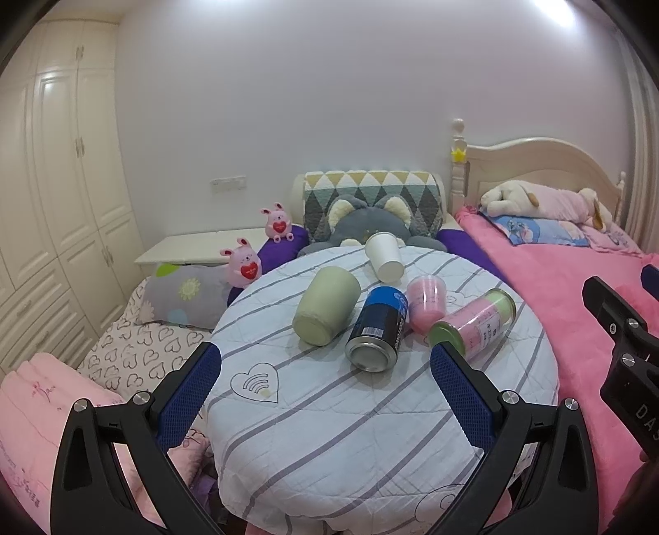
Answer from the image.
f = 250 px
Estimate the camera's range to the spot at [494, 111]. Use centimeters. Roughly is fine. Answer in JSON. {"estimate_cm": 90}
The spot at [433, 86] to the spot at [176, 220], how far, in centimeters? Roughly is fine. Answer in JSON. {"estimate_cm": 176}
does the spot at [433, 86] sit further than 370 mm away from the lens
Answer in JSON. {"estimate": true}
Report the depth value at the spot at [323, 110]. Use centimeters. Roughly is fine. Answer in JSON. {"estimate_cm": 108}
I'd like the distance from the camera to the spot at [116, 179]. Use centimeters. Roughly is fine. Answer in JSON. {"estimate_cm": 130}
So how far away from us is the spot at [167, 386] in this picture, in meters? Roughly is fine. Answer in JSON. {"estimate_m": 0.07}
